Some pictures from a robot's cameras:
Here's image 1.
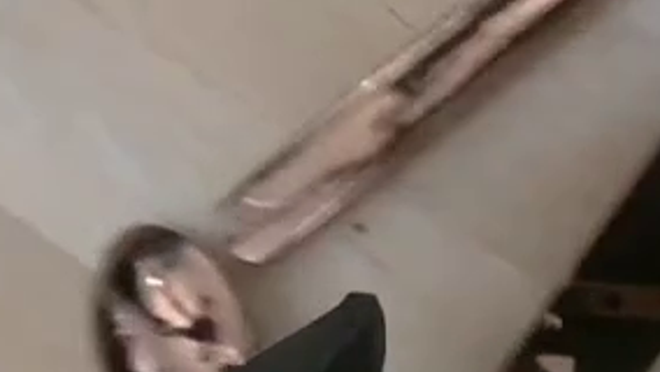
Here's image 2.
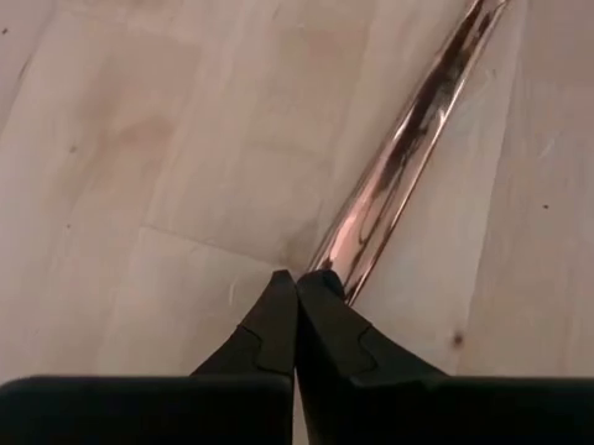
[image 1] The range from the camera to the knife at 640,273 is 11 centimeters.
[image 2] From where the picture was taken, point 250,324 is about 7 centimeters away.
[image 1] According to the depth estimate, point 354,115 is 14 centimeters from the camera.
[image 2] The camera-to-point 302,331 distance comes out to 8 centimeters.
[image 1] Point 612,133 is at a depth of 12 centimeters.
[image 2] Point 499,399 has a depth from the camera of 4 centimeters.
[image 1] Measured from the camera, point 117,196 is 16 centimeters away.
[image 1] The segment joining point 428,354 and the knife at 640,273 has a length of 4 centimeters.
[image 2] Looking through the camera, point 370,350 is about 7 centimeters away.
